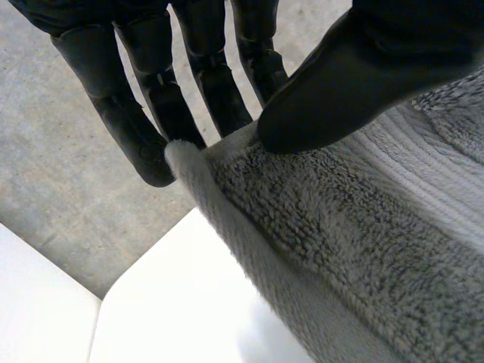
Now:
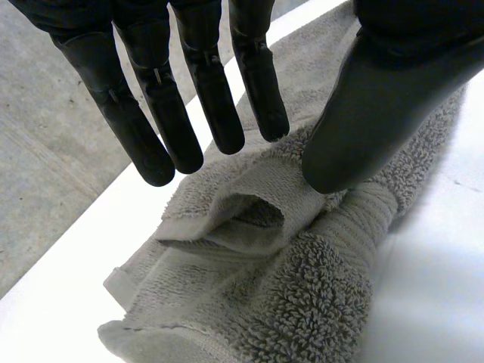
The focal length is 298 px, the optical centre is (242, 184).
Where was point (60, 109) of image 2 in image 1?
[292, 18]
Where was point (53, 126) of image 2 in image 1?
[285, 33]
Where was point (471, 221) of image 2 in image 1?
out of view
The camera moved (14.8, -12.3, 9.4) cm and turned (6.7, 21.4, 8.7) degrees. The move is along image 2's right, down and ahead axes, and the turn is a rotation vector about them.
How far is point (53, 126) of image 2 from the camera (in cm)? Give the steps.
In image 1: (285, 33)
Lens distortion: small
Without the rotation = (285, 33) rotated by (-6.7, -21.4, -8.7) degrees = (153, 75)
Shift in x = 153 - 53 = 100 px
Pixels from centre = 153 - 242 = -89 px
Depth = (focal length * move right - pixels from centre * move ahead) / shift = (298 * 14.8 - (-89) * 9.4) / 100 = (4410.4 - (-836.6)) / 100 = 5247 / 100 = 52.5 cm
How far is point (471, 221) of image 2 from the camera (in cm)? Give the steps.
In image 1: out of view, so can't triangulate
Depth by eye: about 18.6 cm
